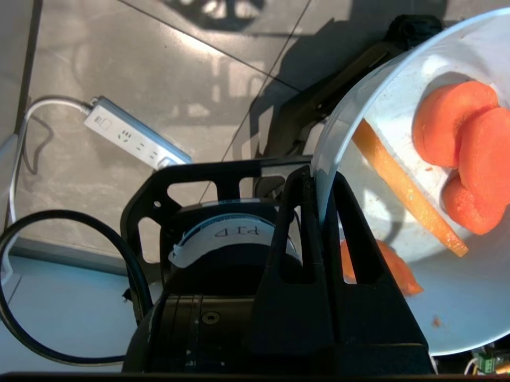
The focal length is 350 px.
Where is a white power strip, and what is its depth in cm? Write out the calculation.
Location: (109, 120)
Edge pixels: (127, 152), (145, 125)
Size in the image = sqrt((145 - 127)**2 + (152 - 125)**2) = 32 px
Actual size ~ 6.2 cm
Distance from the camera = focal length * actual size / size in the image = 350 * 6.2 / 32 = 67.8 cm
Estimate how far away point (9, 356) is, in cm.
65.7
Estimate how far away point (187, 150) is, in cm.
72.4
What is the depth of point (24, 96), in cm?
58.7
